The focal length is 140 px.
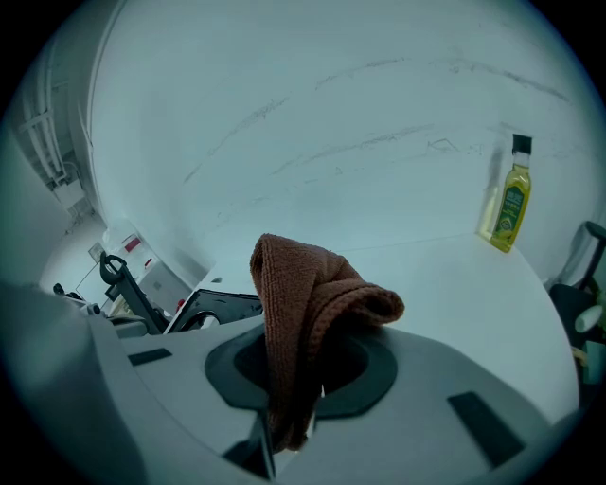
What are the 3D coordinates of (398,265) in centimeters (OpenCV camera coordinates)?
(17.6, 4.5, 23.7)

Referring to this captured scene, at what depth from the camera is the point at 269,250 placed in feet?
0.252

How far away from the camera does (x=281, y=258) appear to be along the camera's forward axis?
0.253 feet

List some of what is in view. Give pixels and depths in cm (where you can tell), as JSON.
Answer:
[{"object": "brown cloth", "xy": [309, 321], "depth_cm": 6.9}, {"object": "bottle", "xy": [509, 204]}]

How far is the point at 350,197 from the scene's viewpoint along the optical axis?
242mm

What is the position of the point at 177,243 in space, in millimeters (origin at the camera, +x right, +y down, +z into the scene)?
(-641, 13, 588)

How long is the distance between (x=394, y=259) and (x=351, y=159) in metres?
0.198

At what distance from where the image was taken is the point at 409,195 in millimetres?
206

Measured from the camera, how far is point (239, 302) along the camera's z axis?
0.198 m

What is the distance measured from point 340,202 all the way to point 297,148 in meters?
0.120

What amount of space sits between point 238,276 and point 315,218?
0.296 metres

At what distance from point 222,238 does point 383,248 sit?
0.456 m

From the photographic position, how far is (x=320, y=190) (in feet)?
0.822

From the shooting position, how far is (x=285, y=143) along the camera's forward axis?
0.213 metres

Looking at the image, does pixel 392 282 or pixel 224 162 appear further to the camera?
pixel 224 162

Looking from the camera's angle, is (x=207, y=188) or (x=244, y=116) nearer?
(x=244, y=116)

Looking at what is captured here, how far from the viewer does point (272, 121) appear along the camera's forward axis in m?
0.193

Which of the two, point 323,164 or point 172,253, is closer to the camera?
point 323,164
